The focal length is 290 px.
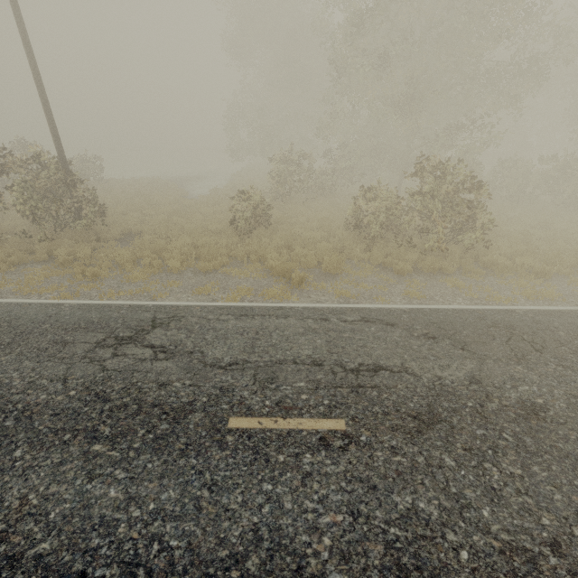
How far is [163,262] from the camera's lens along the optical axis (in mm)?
10477

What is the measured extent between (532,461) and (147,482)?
5.05 m

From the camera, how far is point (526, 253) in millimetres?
10758

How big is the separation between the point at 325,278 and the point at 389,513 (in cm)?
669

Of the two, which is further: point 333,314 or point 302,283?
point 302,283

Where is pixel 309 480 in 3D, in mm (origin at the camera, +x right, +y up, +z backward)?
(257, -2429, -3658)

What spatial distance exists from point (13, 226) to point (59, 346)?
12.2m

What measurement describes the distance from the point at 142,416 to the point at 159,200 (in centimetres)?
1722

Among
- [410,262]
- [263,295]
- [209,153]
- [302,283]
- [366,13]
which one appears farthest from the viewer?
[209,153]

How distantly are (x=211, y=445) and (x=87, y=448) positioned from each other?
172 centimetres

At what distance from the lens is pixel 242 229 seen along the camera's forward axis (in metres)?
12.4

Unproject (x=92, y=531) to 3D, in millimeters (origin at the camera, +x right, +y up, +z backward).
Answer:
(-2169, -2678, -3191)

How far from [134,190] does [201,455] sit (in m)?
22.8

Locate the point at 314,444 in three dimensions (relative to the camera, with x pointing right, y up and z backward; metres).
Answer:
(0.36, -2.20, -4.07)

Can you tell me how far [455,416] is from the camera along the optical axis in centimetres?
448

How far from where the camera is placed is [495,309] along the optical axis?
747cm

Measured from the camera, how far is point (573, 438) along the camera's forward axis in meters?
4.18

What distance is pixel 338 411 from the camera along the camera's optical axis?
180 inches

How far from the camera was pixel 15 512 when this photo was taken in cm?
334

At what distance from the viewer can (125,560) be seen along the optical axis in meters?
2.98

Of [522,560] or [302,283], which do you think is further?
[302,283]

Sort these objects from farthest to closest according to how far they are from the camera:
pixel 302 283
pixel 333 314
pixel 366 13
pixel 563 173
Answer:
pixel 563 173 > pixel 366 13 > pixel 302 283 > pixel 333 314

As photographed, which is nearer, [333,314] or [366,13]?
[333,314]
